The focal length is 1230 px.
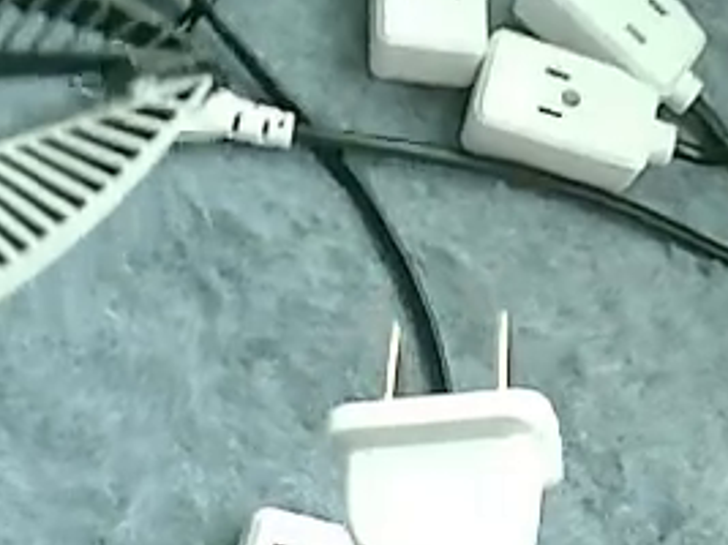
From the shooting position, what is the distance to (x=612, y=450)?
0.316m

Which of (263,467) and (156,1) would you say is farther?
(156,1)

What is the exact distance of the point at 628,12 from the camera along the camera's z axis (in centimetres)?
33.9

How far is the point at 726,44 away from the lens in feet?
1.206

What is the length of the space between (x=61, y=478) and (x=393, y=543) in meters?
0.191

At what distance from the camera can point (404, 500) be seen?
117 mm

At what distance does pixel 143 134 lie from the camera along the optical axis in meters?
0.188

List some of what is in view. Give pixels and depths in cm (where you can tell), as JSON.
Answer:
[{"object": "black cord", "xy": [546, 181]}, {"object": "white two-prong plug", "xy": [440, 459], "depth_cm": 11.8}]

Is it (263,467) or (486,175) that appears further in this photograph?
(486,175)

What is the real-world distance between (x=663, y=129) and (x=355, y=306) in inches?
3.83

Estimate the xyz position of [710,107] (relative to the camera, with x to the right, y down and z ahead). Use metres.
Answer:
(0.100, -0.048, 0.353)

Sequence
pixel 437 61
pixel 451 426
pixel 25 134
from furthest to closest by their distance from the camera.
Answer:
pixel 437 61
pixel 25 134
pixel 451 426

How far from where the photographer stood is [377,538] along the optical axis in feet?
0.379

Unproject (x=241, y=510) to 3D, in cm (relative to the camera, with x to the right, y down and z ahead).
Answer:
(-2.9, 5.7, 29.5)

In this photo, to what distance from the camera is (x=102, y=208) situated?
18.3 cm

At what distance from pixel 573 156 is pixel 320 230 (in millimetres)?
70

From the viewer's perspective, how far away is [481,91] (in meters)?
0.324

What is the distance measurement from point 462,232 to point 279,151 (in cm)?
5.2
